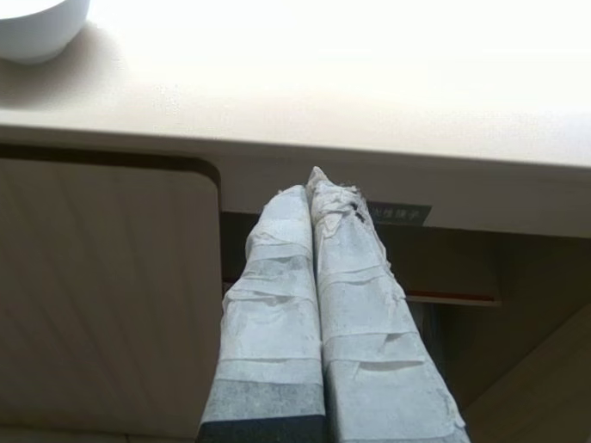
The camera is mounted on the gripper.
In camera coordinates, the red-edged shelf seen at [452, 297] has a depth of 84 cm.
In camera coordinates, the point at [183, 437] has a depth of 113 cm.
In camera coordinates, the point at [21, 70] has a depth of 42 cm.
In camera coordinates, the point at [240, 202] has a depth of 47 cm.
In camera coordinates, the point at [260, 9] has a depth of 49 cm.
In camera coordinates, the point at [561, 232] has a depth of 51 cm.
